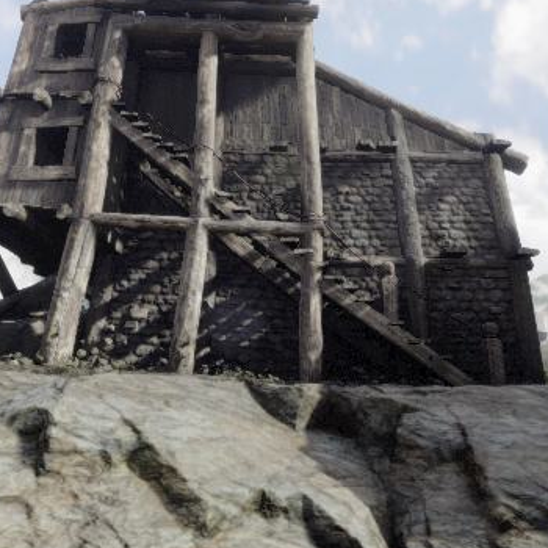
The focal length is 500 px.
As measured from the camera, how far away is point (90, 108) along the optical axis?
35.6ft

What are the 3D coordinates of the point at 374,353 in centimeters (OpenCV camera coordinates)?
(226, 172, 1147)

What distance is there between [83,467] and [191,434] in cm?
117

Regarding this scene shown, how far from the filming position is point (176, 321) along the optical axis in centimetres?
950

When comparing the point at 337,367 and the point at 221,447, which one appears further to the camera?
the point at 337,367

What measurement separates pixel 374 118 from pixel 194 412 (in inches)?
394

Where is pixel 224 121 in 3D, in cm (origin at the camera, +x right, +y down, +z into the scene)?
(-133, -414, 1316)

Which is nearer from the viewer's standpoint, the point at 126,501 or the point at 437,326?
the point at 126,501

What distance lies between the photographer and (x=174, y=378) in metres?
7.22

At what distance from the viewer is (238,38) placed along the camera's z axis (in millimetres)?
11386

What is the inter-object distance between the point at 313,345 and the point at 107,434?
4765mm

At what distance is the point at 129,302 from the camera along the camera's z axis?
11.8 m

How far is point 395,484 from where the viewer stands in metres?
6.50

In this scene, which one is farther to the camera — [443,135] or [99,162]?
[443,135]

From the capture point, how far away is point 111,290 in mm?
11848

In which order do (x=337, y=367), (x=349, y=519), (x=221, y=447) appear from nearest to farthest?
(x=349, y=519)
(x=221, y=447)
(x=337, y=367)

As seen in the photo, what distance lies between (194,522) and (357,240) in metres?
8.74

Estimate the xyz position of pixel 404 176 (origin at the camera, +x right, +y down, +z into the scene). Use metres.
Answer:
(3.34, -2.55, 12.73)

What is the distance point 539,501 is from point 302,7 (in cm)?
1063

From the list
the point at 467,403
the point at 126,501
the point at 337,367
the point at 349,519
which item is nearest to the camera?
the point at 126,501

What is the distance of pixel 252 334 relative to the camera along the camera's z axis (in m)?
11.7

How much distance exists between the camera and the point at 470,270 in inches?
481

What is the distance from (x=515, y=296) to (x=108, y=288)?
9.60 metres
